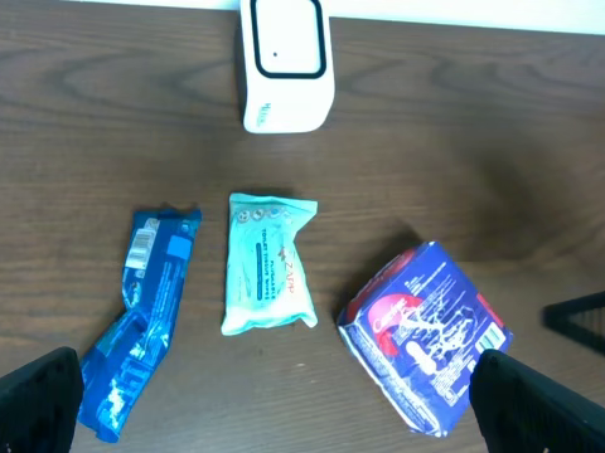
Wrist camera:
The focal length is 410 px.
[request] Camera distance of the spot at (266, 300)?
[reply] 13.4in.
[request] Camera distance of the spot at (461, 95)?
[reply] 21.3in.
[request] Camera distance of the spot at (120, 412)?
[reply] 11.5in.
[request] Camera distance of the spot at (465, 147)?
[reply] 20.2in.
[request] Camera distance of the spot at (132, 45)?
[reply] 16.6in.
